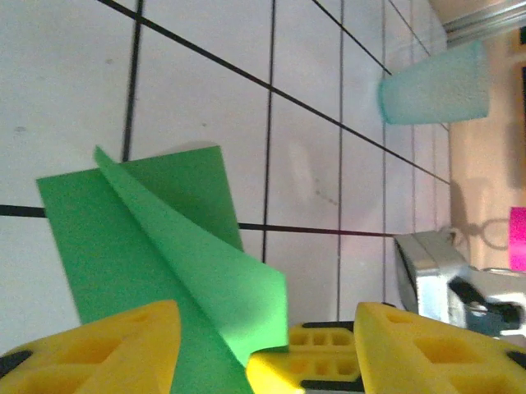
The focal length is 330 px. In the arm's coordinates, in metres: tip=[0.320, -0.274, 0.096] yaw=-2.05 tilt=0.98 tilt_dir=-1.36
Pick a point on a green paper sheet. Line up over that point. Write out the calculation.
Green paper sheet: pixel (134, 254)
Going straight down, the gripper lands at: (126, 283)
Error right in the image ≈ 0.003 m
Error up in the image ≈ 0.013 m
Image right, in the arm's axes = (cos(yaw), sin(yaw)) = (cos(-2.05), sin(-2.05)) = (-0.461, -0.887)
Image up, in the arm's axes = (-sin(yaw), cos(yaw)) = (0.887, -0.461)
Move = error right * image right + error up * image up = 0.003 * (-0.461, -0.887) + 0.013 * (0.887, -0.461) = (0.010, -0.009) m
Goal = tip + move = (0.320, -0.274) + (0.010, -0.009) = (0.330, -0.283) m
Length of the move = sqrt(0.010^2 + (-0.009)^2) = 0.013 m
Lined up already (within 0.02 m)? 0.013 < 0.02, so yes
